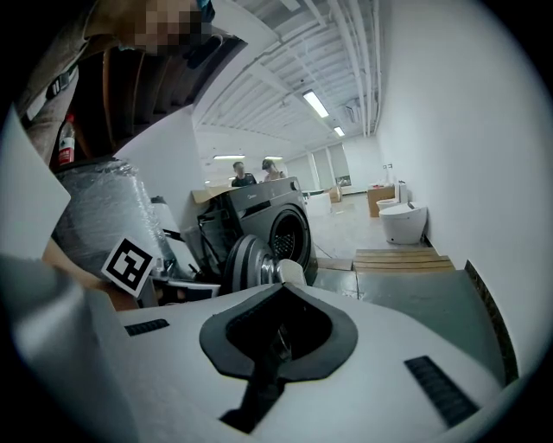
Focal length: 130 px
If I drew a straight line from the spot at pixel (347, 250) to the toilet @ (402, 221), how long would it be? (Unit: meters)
0.83
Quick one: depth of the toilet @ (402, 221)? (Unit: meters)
1.31
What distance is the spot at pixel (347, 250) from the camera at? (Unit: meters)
1.75
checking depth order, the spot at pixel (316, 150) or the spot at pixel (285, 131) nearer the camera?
spot at pixel (285, 131)
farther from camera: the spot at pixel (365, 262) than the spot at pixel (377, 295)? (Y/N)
Y
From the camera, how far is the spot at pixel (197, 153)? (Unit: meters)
1.58
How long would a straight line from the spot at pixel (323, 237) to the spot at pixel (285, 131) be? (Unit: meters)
3.41
